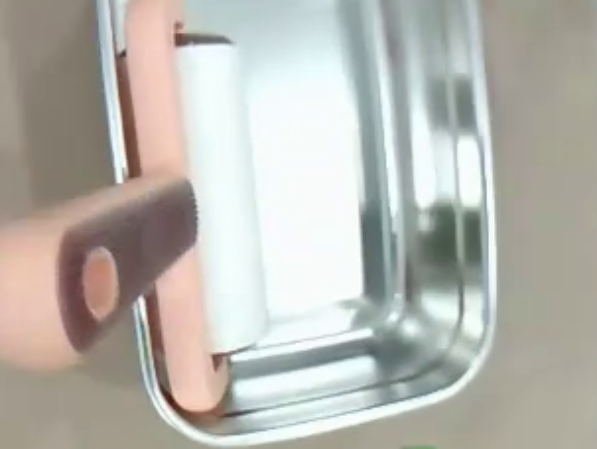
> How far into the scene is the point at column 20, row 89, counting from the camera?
Around 24.3 cm
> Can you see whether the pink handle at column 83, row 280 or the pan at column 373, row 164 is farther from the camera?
The pan
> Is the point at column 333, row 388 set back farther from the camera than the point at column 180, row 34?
Yes
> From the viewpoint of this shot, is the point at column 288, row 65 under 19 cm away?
No
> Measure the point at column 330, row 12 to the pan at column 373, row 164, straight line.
Around 6.3 cm
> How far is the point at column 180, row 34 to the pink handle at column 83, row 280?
Around 13.3 cm
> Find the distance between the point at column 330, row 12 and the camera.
Around 27.9 cm
